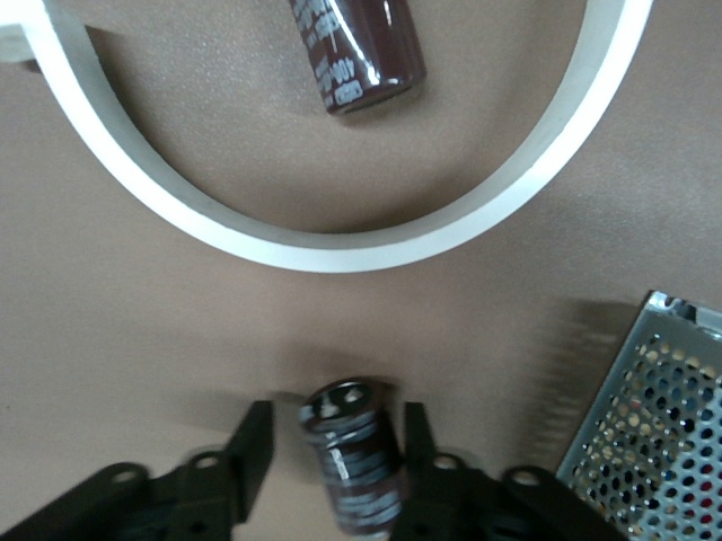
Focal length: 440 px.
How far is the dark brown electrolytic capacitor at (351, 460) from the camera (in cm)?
14.7
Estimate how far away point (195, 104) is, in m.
0.136
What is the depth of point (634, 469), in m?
0.138
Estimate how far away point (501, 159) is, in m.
0.142
